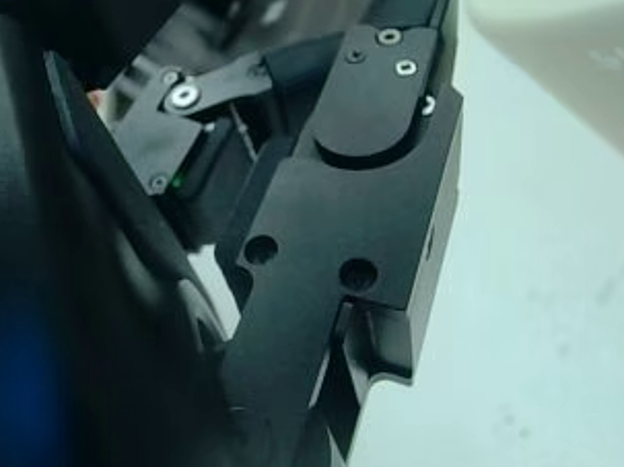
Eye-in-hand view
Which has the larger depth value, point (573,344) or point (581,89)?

Point (573,344)

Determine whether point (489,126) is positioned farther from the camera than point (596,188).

Yes

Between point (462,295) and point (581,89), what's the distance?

18.1 centimetres

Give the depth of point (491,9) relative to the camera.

16.1 centimetres

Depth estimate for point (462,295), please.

33.4 centimetres

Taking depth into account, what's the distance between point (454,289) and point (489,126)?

10.3 centimetres

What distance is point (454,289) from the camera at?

33.8 centimetres

